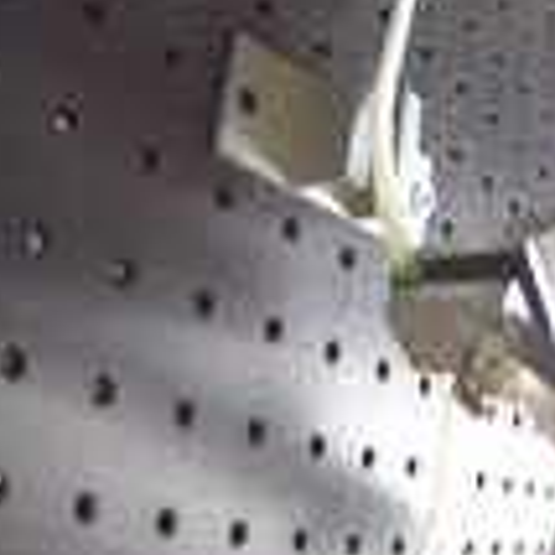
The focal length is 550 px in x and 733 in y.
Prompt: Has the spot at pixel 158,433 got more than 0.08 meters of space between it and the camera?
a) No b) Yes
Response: b

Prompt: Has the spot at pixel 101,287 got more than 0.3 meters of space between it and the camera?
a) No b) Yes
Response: a

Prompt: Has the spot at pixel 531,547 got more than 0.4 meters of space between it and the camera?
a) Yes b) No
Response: b

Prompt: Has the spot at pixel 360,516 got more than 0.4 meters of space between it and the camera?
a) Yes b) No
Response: b

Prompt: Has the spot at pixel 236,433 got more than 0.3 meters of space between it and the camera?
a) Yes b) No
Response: b

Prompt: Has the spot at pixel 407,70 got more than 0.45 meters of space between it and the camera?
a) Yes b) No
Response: b

